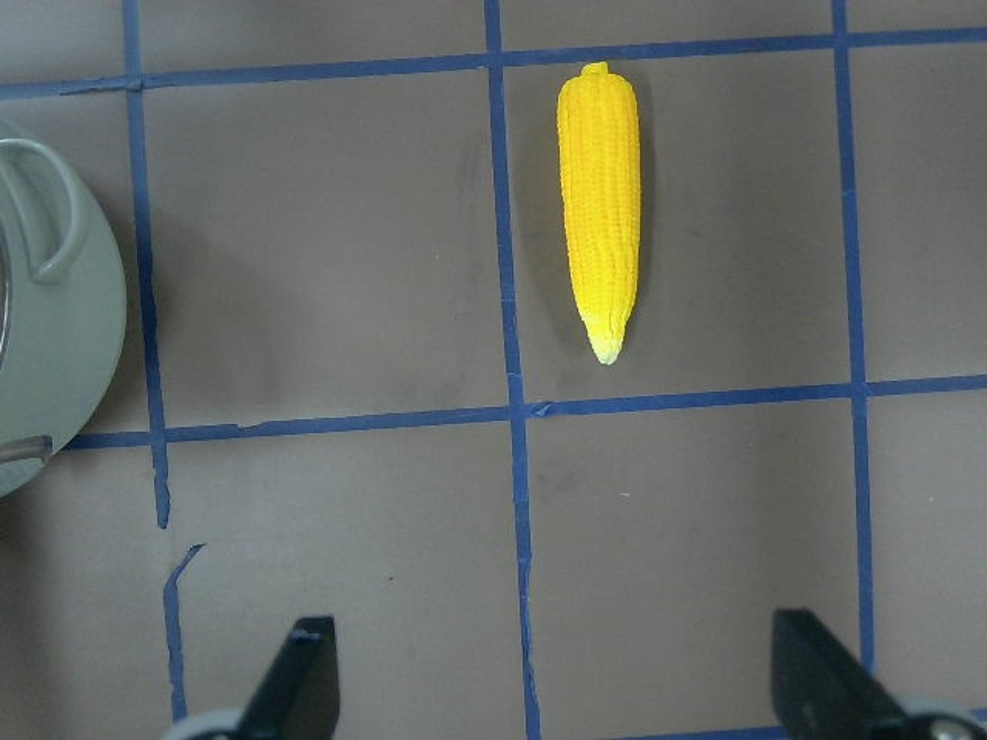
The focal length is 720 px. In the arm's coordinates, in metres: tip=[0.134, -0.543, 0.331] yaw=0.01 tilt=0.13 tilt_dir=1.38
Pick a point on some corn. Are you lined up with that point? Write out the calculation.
Corn: pixel (597, 107)
Spot straight below the gripper: (506, 469)
Offset right in the picture ≈ 0.059 m
Offset up in the picture ≈ 0.226 m
Picture right, in the arm's axes = (cos(yaw), sin(yaw)) = (cos(0.01), sin(0.01)) = (1.000, 0.010)
Picture up, in the arm's axes = (-sin(yaw), cos(yaw)) = (-0.010, 1.000)
Move = offset right · picture right + offset up · picture up = 0.059 · (1.000, 0.010) + 0.226 · (-0.010, 1.000) = (0.057, 0.227) m
Target = tip + move = (0.134, -0.543) + (0.057, 0.227) = (0.191, -0.316) m
Length of the move = √(0.057² + 0.227²) = 0.234 m
Lined up (within 0.02 m)? 0.234 ≥ 0.02, so no
